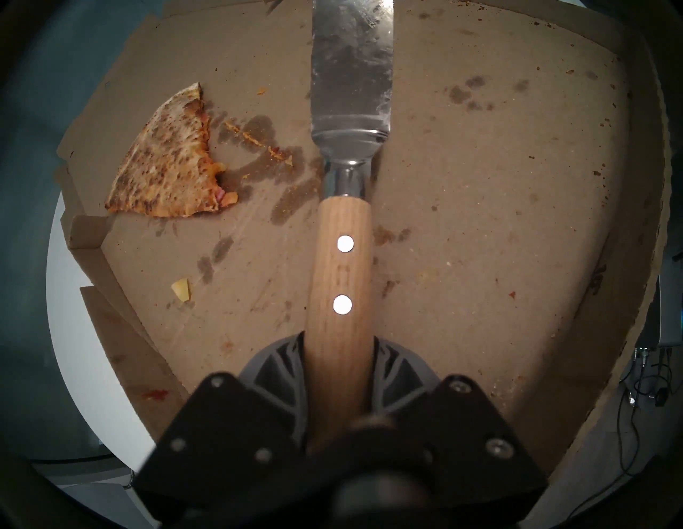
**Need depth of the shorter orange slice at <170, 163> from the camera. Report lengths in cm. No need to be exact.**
Looks like 23 centimeters.

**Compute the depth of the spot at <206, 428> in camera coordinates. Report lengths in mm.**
Around 59 millimeters.

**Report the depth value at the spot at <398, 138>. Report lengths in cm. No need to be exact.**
17 centimeters from the camera.

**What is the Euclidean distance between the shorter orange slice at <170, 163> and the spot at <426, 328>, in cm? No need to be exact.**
Approximately 27 centimeters.

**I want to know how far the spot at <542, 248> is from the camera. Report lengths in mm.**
124 millimeters or so.

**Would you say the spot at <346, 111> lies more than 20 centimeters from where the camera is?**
No

